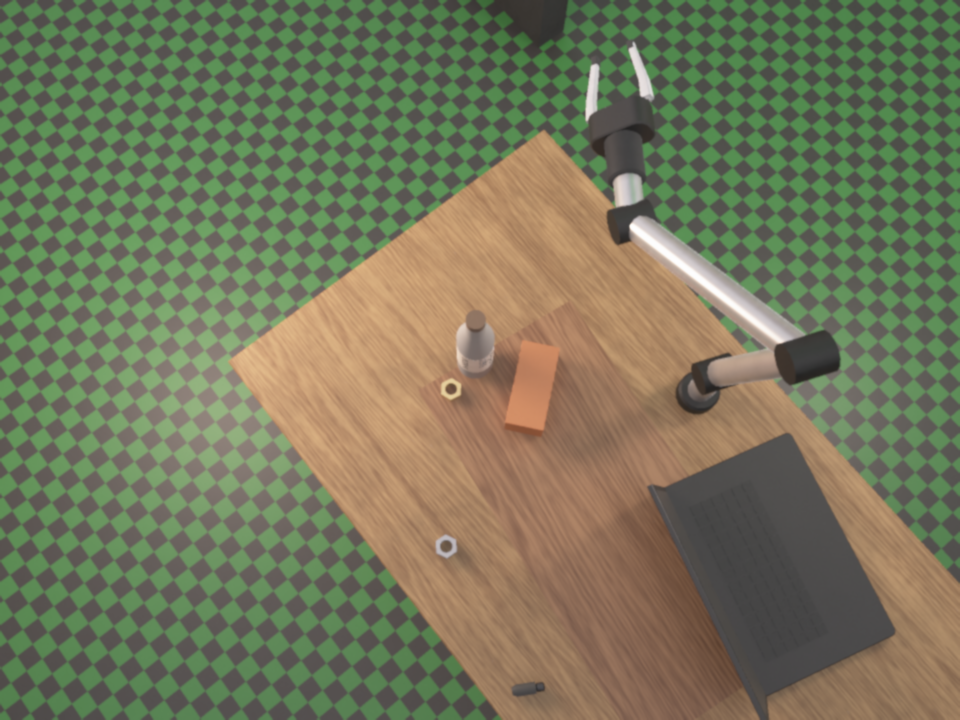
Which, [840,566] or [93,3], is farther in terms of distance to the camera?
[93,3]

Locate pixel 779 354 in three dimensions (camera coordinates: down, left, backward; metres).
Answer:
(-0.007, -0.359, -1.166)

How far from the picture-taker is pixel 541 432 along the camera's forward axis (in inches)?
62.38

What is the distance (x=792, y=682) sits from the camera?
4.945ft

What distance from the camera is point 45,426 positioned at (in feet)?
7.61

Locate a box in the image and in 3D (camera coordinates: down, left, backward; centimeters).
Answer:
(532,388), at (4.6, -8.6, -158.8)

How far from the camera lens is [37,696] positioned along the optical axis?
2.15 metres

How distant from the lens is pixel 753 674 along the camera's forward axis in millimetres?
1455

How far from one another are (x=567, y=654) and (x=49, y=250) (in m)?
1.69

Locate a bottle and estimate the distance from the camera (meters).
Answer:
(475,346), 1.492 meters

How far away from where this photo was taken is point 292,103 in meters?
2.56

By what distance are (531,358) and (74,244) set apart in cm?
141.7

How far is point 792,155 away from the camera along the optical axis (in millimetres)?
2529

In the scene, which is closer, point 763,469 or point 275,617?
point 763,469

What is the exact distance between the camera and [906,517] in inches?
89.68

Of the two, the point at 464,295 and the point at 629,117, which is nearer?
the point at 629,117

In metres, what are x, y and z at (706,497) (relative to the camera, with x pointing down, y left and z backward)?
(0.224, -0.368, -1.584)

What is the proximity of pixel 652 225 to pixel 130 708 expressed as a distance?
1.60 m

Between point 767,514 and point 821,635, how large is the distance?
0.20 m
